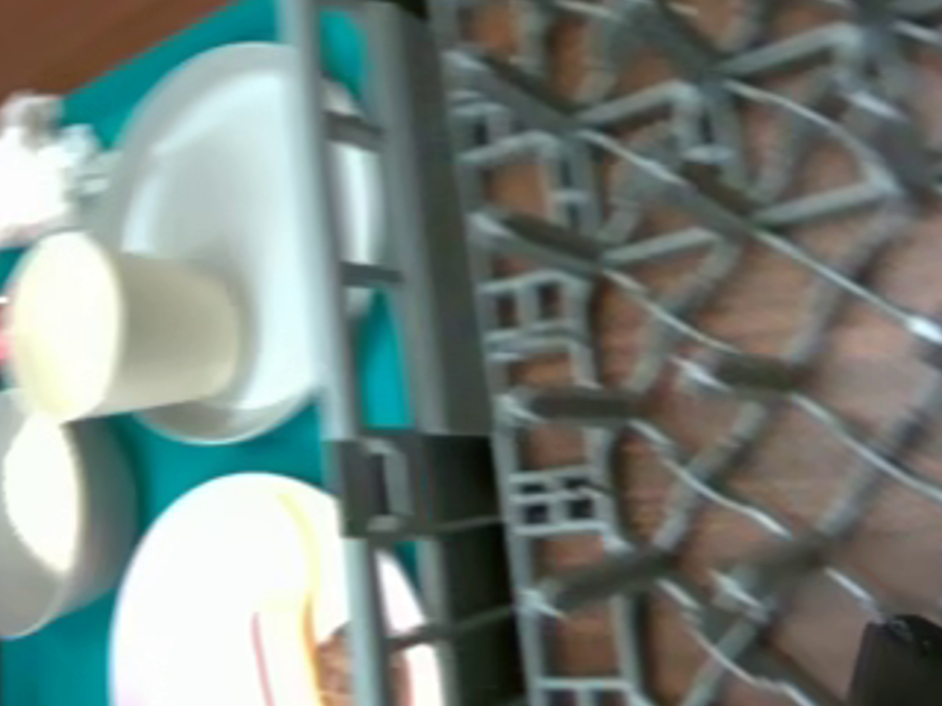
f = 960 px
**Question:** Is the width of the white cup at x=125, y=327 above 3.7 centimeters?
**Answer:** yes

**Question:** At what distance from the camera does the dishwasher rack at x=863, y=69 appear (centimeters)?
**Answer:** 29.3 centimeters

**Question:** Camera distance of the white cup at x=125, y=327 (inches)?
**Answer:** 14.6 inches

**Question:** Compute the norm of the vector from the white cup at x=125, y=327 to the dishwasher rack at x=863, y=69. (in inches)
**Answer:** 10.8 inches

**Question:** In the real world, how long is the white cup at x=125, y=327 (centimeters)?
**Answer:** 10.0 centimeters

